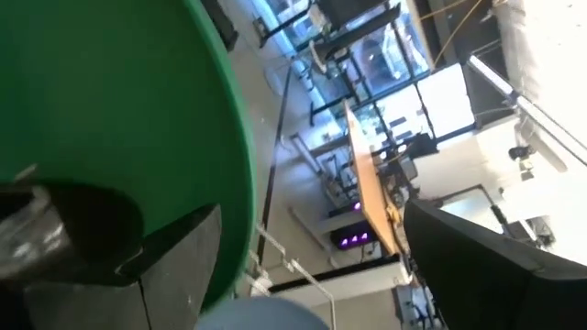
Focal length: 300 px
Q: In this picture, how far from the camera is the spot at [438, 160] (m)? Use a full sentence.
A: The z-distance from the camera to the spot at [438, 160] is 4.091m.
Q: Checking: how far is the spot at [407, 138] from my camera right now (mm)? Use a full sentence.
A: Seen from the camera, the spot at [407, 138] lies at a depth of 4002mm.
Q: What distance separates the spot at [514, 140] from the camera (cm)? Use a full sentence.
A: Measured from the camera, the spot at [514, 140] is 393.0cm away.
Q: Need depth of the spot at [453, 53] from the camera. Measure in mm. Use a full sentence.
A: The spot at [453, 53] lies at roughly 3826mm from the camera.
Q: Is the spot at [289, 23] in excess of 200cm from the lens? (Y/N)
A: Y
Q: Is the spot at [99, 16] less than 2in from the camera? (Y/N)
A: N
